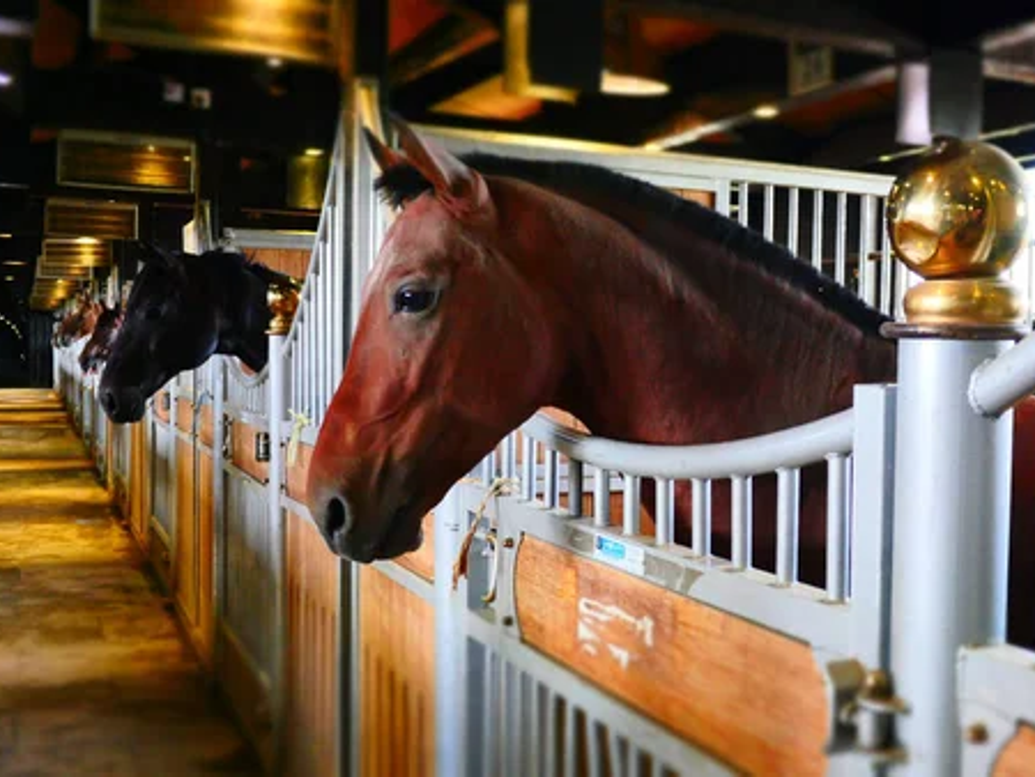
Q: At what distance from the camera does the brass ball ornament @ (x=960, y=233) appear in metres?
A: roughly 1.34 meters
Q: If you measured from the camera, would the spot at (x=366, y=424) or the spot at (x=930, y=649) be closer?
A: the spot at (x=930, y=649)
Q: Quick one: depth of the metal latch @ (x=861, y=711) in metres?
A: roughly 1.42 meters
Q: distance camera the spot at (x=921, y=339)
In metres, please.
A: roughly 1.38 meters
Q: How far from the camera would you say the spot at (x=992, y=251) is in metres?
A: roughly 1.34 meters
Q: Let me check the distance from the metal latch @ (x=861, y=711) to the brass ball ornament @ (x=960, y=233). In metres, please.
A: roughly 0.47 meters
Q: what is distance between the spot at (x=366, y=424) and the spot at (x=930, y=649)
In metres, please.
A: roughly 1.01 meters
